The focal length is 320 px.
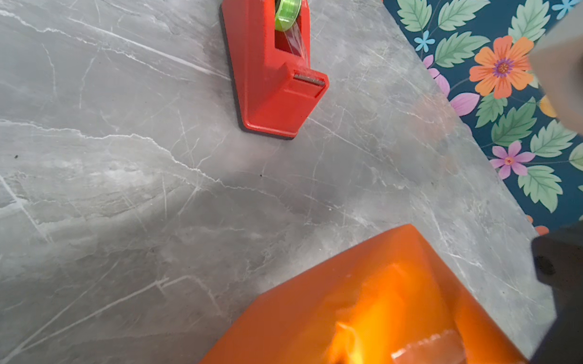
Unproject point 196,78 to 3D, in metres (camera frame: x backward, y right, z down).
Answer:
(-0.294, -0.090, -0.090)

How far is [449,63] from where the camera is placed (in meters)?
0.665

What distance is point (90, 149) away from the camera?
0.668 feet

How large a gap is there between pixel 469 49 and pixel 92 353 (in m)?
0.706

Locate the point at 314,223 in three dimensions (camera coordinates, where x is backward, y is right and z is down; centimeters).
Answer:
(-30.1, 1.8, 3.7)

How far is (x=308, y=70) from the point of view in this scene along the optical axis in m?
0.276

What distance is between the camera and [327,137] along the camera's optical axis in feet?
1.218

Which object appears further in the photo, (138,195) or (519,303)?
(519,303)

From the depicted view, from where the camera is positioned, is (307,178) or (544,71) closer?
(544,71)

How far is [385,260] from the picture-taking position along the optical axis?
0.129 m

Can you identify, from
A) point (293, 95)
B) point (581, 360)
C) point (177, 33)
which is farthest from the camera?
point (177, 33)

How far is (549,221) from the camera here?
632 mm

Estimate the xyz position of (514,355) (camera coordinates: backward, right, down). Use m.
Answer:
(-0.123, 0.076, 0.058)

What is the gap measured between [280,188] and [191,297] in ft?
0.417

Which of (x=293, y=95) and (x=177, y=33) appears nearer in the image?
(x=293, y=95)

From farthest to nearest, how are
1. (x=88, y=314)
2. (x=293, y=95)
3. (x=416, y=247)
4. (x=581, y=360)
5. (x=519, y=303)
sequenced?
(x=519, y=303), (x=293, y=95), (x=88, y=314), (x=416, y=247), (x=581, y=360)

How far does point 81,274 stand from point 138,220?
0.048m

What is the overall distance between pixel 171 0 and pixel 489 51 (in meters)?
0.542

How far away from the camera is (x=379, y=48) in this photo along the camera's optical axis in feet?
1.819

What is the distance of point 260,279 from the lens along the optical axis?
0.240m

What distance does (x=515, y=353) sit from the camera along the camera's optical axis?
12.4cm

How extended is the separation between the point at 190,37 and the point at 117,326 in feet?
0.844

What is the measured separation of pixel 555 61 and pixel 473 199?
44.9cm
